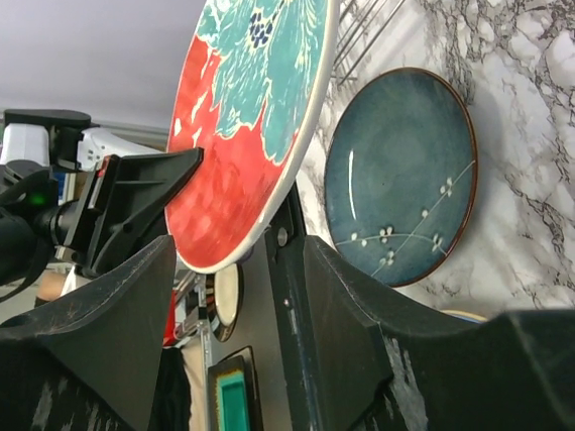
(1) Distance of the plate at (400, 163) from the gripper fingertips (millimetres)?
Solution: I estimate 294 mm.
